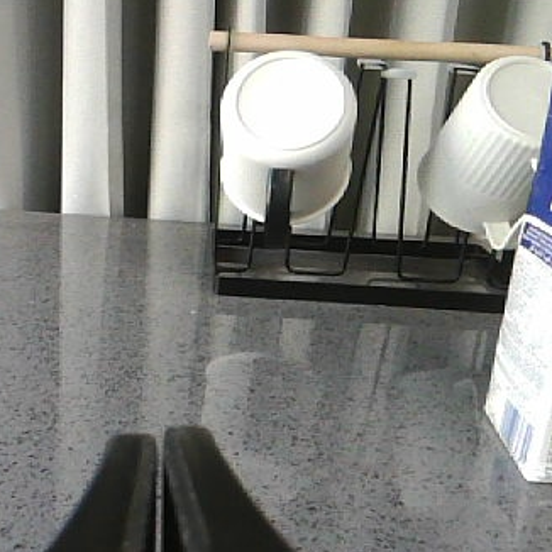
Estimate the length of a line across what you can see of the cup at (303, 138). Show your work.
True span ~ 8.0 cm
Endpoints: (222, 138), (351, 138)
Span in the image = 351 - 222 = 129 px
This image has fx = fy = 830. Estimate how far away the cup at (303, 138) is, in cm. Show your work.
Distance = focal length * true span / span in the image = 830 * 8.0 / 129 = 51.5 cm
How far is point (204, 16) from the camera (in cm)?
69.9
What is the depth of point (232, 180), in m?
0.56
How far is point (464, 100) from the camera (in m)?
0.53
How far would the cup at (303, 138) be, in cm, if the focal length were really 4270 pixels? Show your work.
Distance = focal length * true span / span in the image = 4270 * 8.0 / 129 = 264.8 cm
